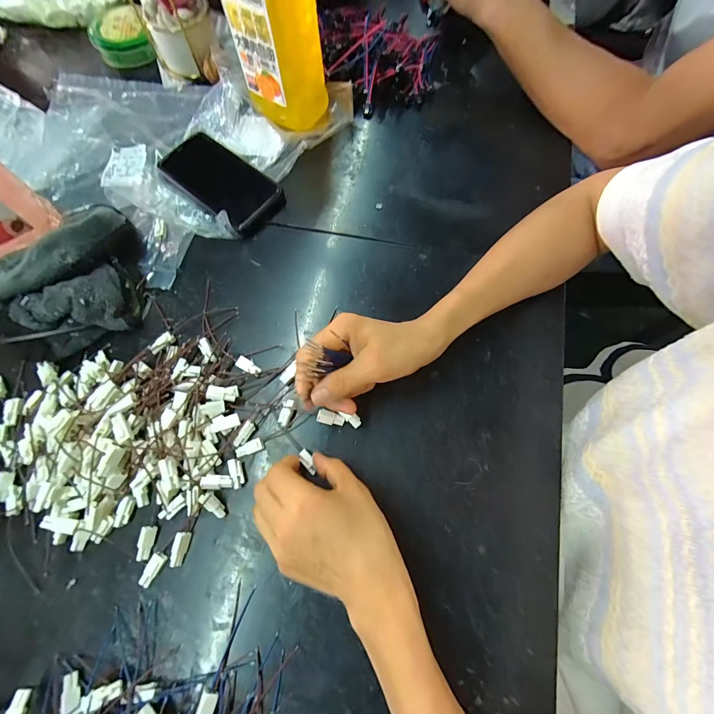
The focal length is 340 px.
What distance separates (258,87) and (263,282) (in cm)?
25.0

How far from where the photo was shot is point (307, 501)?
221 mm

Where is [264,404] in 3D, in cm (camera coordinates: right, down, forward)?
(-8.9, 4.5, 32.3)

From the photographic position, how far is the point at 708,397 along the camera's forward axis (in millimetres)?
195

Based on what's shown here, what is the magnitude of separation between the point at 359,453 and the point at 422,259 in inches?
8.50

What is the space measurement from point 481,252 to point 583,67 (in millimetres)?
251

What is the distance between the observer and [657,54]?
824 mm

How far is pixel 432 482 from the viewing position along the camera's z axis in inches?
11.62

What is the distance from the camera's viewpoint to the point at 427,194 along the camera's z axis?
1.316ft

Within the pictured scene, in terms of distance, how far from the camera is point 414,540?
28.0 centimetres

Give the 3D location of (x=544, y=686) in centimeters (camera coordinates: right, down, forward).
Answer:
(13.7, 24.1, 24.5)

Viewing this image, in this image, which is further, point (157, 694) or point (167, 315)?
point (167, 315)

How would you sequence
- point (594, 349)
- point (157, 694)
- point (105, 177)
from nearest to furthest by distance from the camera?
point (157, 694), point (105, 177), point (594, 349)

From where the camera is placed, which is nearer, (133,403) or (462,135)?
(133,403)

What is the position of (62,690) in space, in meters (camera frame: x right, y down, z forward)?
(-0.221, 0.250, 0.251)

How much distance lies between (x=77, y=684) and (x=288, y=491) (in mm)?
227

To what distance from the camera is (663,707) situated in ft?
0.60

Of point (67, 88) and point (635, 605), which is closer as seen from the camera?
point (635, 605)

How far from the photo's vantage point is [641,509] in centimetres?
22.1

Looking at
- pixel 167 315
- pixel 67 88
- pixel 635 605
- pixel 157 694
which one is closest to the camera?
pixel 635 605

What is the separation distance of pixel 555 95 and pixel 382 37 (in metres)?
0.23

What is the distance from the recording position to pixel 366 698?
0.25m

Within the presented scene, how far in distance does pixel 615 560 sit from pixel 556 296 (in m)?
0.23
